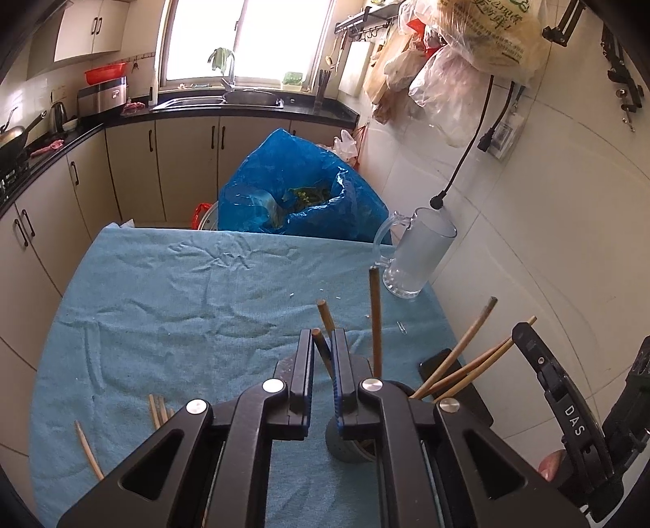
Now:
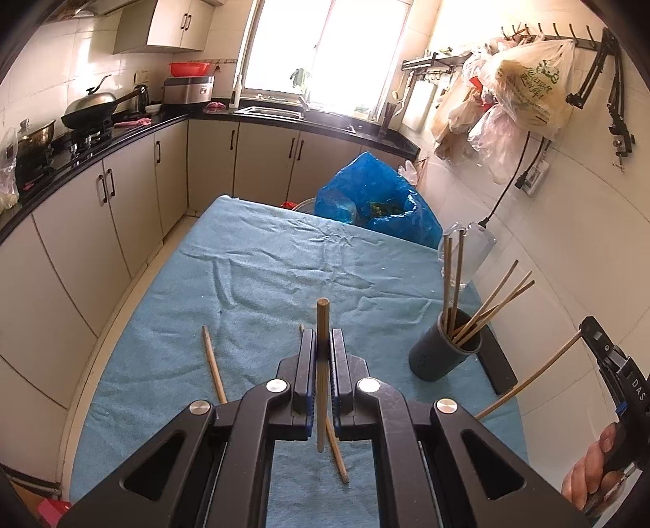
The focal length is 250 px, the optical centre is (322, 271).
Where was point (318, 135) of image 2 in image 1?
[241, 118]
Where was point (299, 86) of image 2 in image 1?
[218, 68]
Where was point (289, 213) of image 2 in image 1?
[172, 234]
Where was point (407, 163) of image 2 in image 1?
[343, 132]
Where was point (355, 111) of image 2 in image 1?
[286, 84]
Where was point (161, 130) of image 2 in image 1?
[74, 149]
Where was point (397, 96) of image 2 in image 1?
[330, 61]
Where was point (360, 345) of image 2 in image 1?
hidden
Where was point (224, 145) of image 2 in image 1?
[143, 148]
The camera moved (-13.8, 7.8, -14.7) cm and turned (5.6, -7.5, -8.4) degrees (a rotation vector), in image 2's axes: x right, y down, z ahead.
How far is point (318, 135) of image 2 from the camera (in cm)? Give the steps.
In image 1: (241, 118)
Lens distortion: too large to triangulate
Depth by eye: about 129.4 cm
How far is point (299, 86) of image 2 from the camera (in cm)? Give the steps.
In image 1: (218, 68)
Lens distortion: too large to triangulate
Depth by eye: about 136.4 cm
